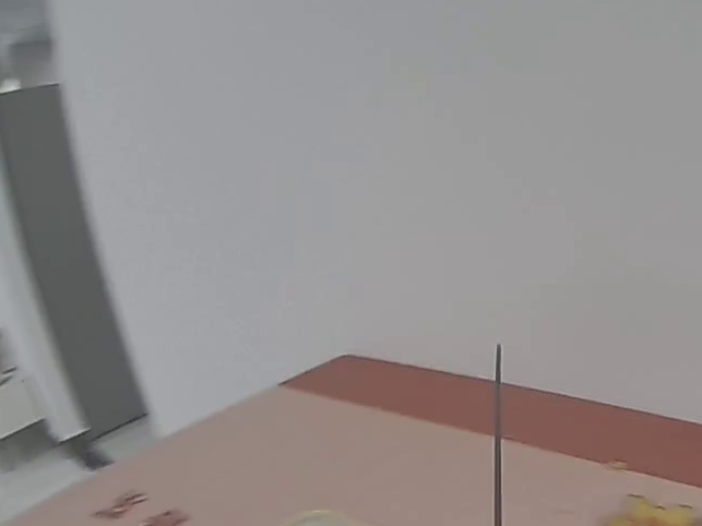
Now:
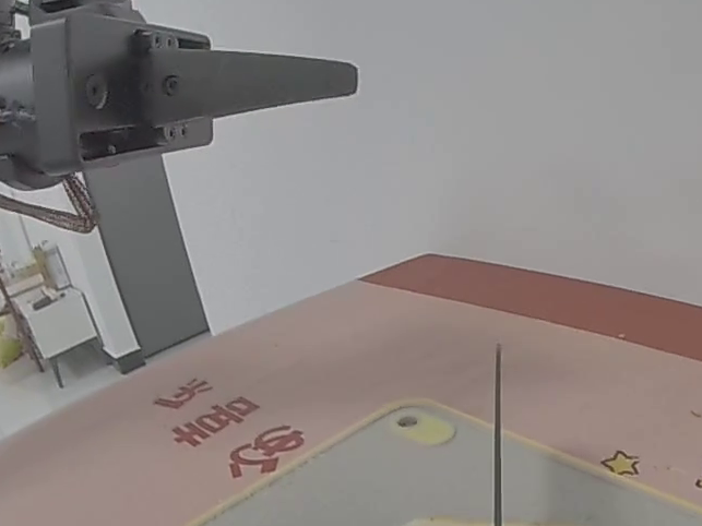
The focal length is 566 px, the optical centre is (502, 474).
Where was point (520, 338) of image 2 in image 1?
[418, 443]
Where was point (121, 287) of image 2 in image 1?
[64, 369]
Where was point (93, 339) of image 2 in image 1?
[39, 422]
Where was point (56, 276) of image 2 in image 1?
[1, 358]
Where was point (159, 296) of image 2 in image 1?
[105, 378]
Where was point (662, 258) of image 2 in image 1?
[548, 357]
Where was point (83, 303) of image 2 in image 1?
[28, 386]
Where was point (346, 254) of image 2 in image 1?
[274, 352]
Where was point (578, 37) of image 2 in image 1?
[463, 159]
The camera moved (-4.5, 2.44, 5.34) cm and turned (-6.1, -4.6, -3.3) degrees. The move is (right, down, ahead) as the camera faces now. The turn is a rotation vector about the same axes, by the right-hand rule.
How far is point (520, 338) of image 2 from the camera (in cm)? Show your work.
Same point in image 1: (418, 443)
Lens distortion: small
With the camera's turn undone = (418, 443) rotated by (6.1, 4.6, 3.3) degrees = (467, 379)
Parallax in x = 467 − 520 = -53 px
Pixels from centre = 467 − 502 = -35 px
Depth = (focal length × move right − pixels from centre × move ahead) / parallax = (566 × (-4.5) − (-35) × 5.34) / (-53) = (-2547 − (-186.9)) / (-53) = -2360.1 / (-53) = 44.5 cm
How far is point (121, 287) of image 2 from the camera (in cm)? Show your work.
Same point in image 1: (64, 369)
Lens distortion: too large to triangulate
Estimated depth ≈ 203.5 cm
